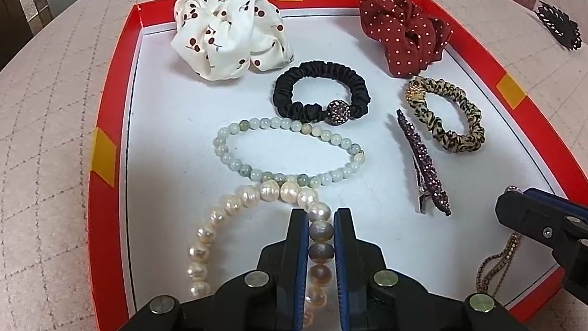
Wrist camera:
(1) Viewing this photo on a small screen that starts at the top and scrolls down, which of the dark purple beaded hair clip or the black scrunchie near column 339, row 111 comes into view last?
Solution: The dark purple beaded hair clip.
(2) If the aim is to nudge the dark purple beaded hair clip so it ends up further from the black scrunchie, should the gripper contact the dark purple beaded hair clip on its right or left side from the camera's perspective?
Solution: Left.
(3) If the robot shifts sideways to the camera's left, does it go away from or toward the red-rimmed white tray near column 152, row 182?
Solution: Toward.
(4) Would a robot that believes the black scrunchie is further left than the dark purple beaded hair clip in this view be mistaken?
Solution: No.
